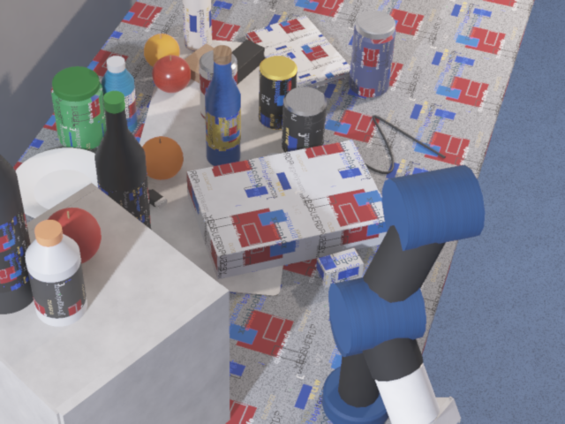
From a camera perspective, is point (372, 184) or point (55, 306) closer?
point (55, 306)

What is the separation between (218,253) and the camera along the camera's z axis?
5.688 feet

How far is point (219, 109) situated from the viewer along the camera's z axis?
184.7cm

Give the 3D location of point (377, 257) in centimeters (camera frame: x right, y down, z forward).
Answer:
(9.9, 4.7, 117.2)

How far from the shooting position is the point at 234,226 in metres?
1.773

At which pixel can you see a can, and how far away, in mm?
[303, 119], 1891 mm

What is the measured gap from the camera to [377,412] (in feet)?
5.139

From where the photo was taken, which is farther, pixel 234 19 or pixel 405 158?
pixel 234 19

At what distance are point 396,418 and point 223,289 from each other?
11.49 inches

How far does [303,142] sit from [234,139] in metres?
0.119

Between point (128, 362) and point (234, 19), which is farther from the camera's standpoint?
point (234, 19)

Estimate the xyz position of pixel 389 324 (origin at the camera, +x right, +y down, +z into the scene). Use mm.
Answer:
(111, 116, 1164)

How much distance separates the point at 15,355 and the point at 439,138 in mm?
967

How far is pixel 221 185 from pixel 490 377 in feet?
3.547

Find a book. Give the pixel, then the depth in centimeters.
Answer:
(303, 50), 215.5 centimeters

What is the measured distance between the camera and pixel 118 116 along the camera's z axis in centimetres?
161.2

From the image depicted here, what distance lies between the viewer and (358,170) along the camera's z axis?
1.869m

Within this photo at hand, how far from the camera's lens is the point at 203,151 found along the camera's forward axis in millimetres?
1971

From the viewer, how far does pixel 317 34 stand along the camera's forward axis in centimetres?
219.0
